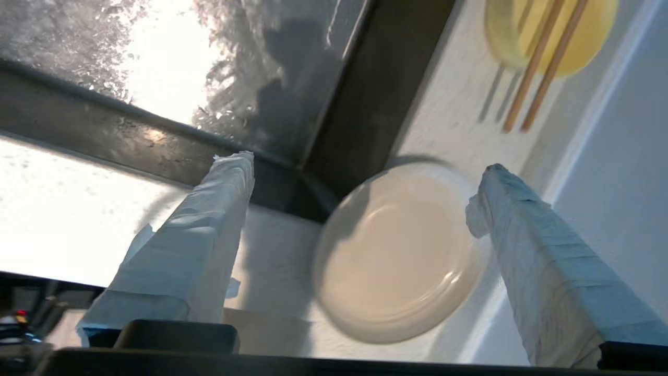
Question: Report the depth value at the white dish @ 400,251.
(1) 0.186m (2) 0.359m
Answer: 2

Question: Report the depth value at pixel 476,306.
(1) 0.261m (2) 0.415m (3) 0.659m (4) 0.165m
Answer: 2

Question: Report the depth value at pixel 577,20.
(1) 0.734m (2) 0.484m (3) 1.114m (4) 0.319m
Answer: 4

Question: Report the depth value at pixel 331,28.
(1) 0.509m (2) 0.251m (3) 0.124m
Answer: 1

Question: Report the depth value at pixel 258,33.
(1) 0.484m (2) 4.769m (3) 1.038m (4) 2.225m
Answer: 1

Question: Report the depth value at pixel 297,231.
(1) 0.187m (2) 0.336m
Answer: 2

